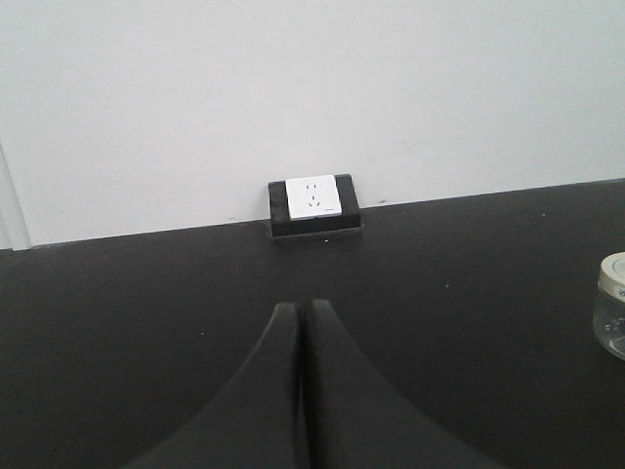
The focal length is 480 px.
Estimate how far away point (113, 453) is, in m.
0.387
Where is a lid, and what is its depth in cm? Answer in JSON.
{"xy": [610, 288], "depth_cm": 41.3}
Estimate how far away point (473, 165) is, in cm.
85.2
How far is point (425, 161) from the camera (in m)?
0.843
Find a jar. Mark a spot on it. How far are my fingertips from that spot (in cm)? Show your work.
Where the fingertips would meet: at (303, 334), depth ≈ 12.0 cm
Jar: at (608, 317), depth ≈ 42.3 cm
Ahead = object depth − fingertip depth = 42.3 − 12.0 = 30.3 cm
Right of the fingertips ≈ 26.4 cm
Down from the fingertips ≈ 6.0 cm
Straight-line distance = √(ahead² + right² + down²) = √(30.3² + 26.4² + 6.0²) = 40.6 cm
